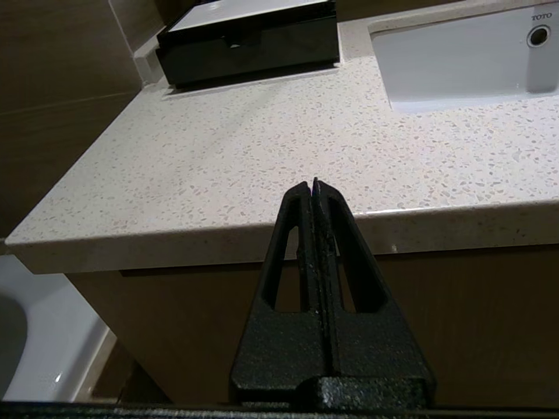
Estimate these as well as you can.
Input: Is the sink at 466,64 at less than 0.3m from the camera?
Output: No
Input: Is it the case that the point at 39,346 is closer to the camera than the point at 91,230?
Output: No
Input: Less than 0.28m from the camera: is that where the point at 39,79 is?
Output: No
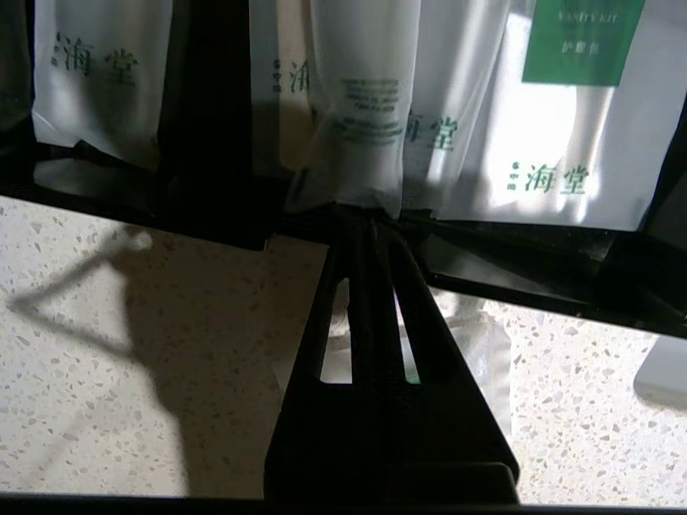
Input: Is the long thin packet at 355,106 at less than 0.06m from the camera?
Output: No
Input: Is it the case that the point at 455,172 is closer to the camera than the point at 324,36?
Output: No
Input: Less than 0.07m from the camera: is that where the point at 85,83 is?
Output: No
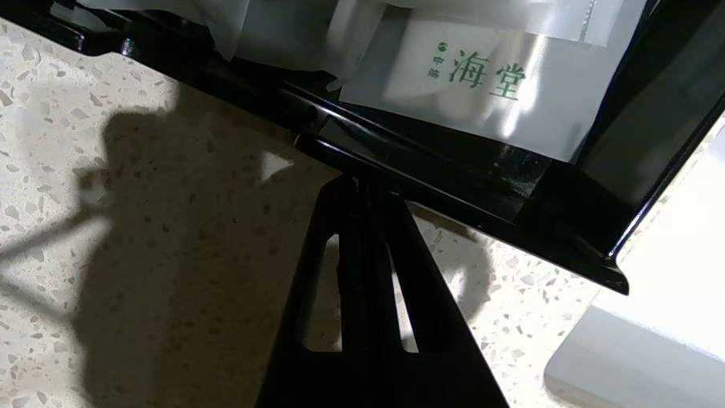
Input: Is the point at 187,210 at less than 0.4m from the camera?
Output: Yes
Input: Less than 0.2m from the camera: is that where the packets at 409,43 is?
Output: Yes
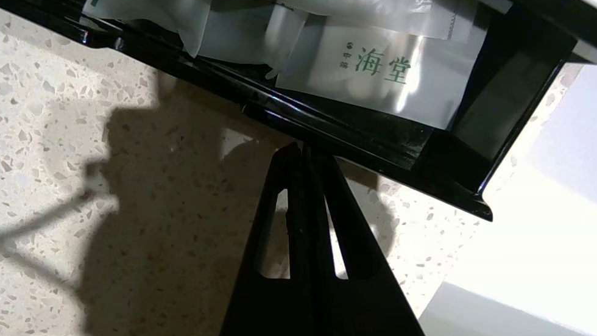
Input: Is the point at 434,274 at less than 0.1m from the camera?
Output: No
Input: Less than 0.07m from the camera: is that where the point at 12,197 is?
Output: No
